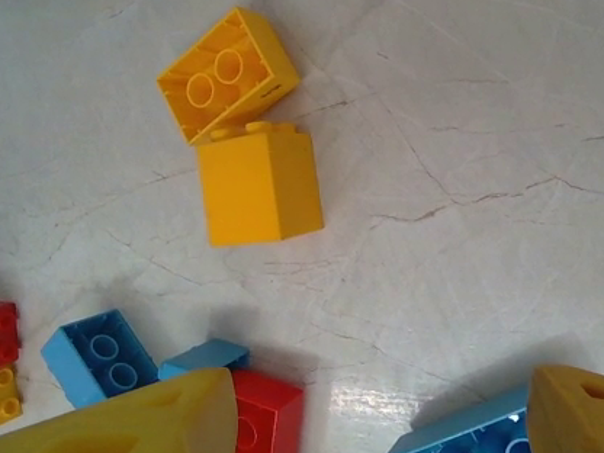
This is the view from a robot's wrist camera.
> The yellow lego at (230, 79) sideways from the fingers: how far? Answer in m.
Probably 0.06 m left.
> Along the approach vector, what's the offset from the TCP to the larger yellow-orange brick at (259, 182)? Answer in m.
Roughly 0.11 m ahead of the tips.
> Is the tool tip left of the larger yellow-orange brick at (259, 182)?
no
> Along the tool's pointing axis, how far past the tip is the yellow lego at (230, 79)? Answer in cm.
14 cm.
